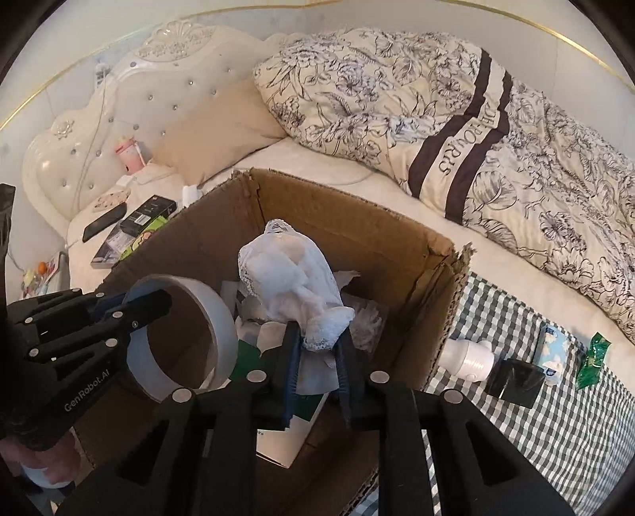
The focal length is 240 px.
Input: From the camera's point of view, how much farther is the point at (389, 63) than the point at (319, 302), in cm? No need to be exact. Tell me briefly.
Output: by 37cm
Input: Quick one: depth of the point at (135, 349), in cm? No need to be exact. Tell me briefly.
Output: Around 12cm.
Input: camera distance: the point at (157, 104) less than the point at (285, 367)? Yes or no?
Output: no
